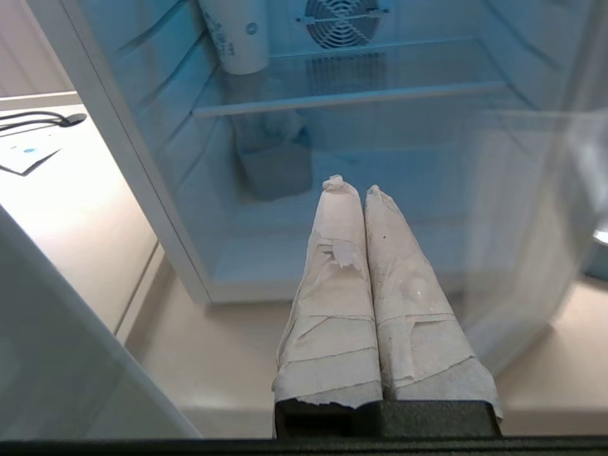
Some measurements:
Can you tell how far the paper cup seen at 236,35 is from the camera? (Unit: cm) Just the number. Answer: 41.8
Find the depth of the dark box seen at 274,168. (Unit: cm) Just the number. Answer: 49.4
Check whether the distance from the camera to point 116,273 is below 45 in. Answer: yes
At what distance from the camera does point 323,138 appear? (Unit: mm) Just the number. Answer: 552
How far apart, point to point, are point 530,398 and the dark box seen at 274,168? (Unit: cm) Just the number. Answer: 35.4
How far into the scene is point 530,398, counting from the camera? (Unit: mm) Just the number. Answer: 357
